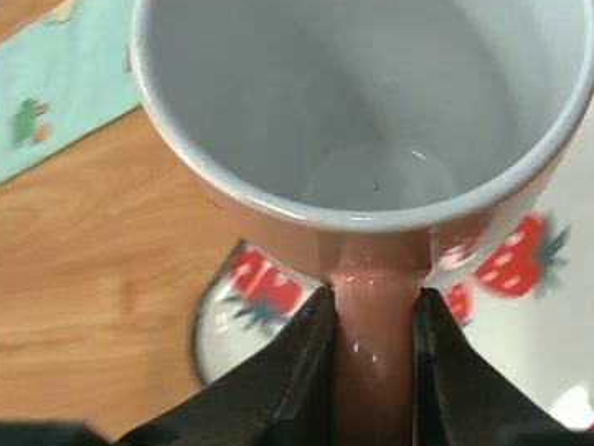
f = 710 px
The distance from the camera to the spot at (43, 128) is 72 cm.
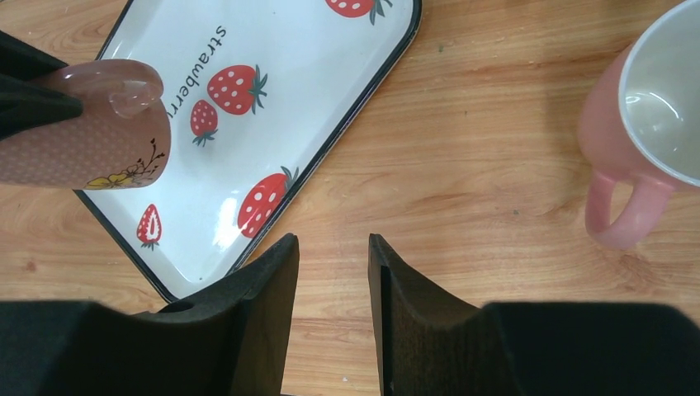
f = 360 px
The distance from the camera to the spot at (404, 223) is 28 cm.
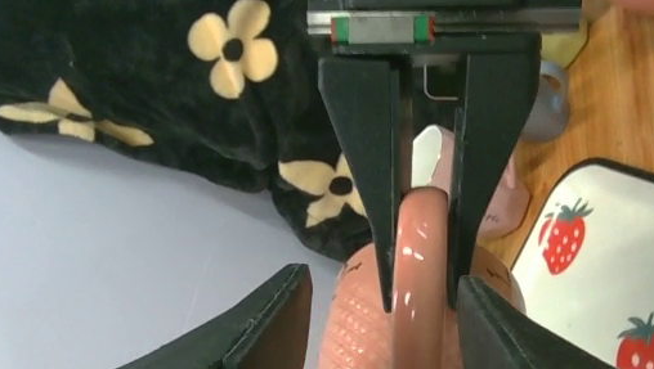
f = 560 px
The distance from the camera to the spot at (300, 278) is 14 cm.
